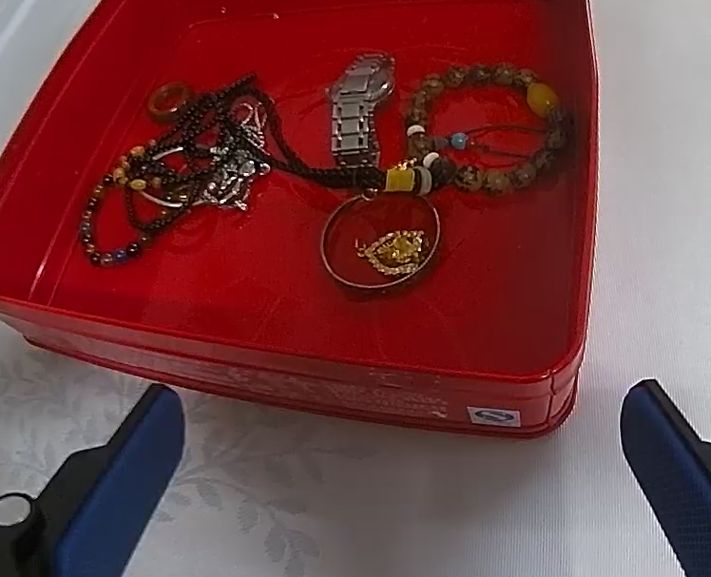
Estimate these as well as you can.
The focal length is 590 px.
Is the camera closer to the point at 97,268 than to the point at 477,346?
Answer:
no
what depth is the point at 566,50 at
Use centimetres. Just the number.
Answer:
24.8
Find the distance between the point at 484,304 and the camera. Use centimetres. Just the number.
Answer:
21.1
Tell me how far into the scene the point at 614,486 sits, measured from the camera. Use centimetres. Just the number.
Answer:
17.0
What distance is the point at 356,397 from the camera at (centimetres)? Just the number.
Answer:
17.2
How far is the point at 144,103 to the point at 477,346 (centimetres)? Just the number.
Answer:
24.2
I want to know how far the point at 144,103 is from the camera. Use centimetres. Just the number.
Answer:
31.9
